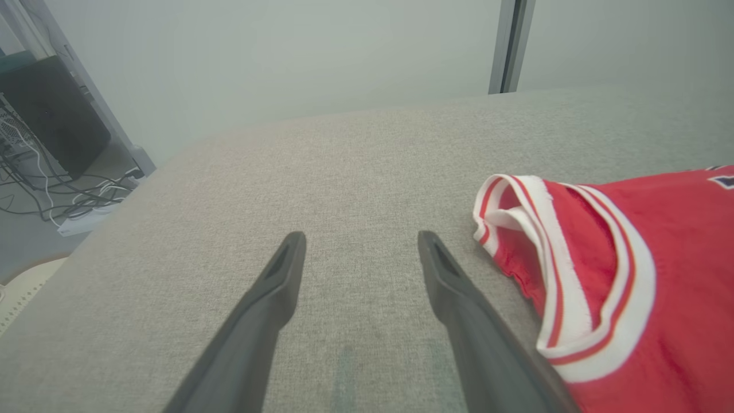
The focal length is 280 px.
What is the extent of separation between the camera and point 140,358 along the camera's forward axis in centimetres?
15.9

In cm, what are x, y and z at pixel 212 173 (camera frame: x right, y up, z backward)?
(-17.0, 5.1, -30.5)

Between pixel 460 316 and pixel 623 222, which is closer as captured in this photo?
pixel 460 316

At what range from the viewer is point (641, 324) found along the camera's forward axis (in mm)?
117

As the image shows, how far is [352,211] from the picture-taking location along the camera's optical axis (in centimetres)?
22.0

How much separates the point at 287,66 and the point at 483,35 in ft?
1.387

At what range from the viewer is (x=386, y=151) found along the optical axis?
281mm

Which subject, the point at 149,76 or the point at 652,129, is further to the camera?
the point at 149,76

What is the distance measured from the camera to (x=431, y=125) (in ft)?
1.024

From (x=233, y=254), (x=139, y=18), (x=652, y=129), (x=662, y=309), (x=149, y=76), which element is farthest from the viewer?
(x=149, y=76)

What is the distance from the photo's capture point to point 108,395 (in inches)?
5.77

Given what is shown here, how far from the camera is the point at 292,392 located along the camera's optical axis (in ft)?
0.446

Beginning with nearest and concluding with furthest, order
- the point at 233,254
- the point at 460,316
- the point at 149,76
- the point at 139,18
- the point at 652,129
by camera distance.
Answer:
the point at 460,316 → the point at 233,254 → the point at 652,129 → the point at 139,18 → the point at 149,76

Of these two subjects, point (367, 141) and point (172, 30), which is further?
point (172, 30)

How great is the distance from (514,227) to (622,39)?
73.4 cm

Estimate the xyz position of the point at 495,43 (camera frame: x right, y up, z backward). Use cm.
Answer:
(27.1, 37.4, -58.1)

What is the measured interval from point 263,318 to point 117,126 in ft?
2.958

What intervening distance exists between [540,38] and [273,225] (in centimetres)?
68.5

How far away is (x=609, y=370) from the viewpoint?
0.111 m

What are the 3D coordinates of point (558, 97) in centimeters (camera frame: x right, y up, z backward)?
(23.6, 15.0, -33.6)

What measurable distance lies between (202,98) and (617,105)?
2.520ft

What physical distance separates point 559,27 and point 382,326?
0.726m

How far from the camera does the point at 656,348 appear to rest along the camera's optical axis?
0.365ft
